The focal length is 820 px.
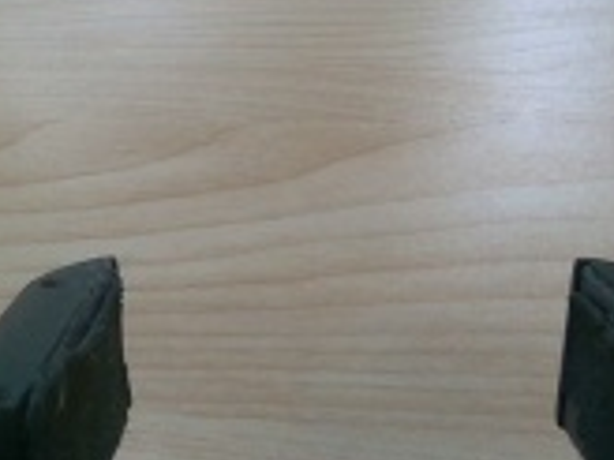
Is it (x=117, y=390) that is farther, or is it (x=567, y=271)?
(x=567, y=271)

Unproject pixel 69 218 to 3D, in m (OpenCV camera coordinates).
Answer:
(-0.054, -0.002, 0.183)

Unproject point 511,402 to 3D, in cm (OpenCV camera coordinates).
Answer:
(3.4, 2.9, 13.7)

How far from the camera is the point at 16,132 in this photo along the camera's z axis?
8.34 inches

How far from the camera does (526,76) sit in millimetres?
203

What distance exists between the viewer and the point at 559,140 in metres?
0.184

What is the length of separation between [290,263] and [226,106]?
0.060 meters

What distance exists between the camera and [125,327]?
0.158 m

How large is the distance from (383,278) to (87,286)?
0.080 metres

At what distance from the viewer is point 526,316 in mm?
150

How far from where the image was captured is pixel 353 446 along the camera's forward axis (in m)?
0.134

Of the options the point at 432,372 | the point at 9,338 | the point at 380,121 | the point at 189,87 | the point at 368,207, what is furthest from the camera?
the point at 189,87

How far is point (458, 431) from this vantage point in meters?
0.134

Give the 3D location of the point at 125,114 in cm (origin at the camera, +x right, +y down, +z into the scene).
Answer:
(-4.7, -3.0, 21.1)

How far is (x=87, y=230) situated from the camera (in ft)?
0.590

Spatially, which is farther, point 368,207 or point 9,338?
point 368,207

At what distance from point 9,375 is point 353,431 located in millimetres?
76

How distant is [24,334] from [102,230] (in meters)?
0.103

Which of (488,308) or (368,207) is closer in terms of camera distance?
(488,308)

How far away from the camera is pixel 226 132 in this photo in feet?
0.657

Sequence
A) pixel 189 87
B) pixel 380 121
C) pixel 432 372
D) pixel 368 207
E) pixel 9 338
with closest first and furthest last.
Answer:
pixel 9 338 < pixel 432 372 < pixel 368 207 < pixel 380 121 < pixel 189 87

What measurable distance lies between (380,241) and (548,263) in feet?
0.109

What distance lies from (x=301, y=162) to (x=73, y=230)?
0.054 m
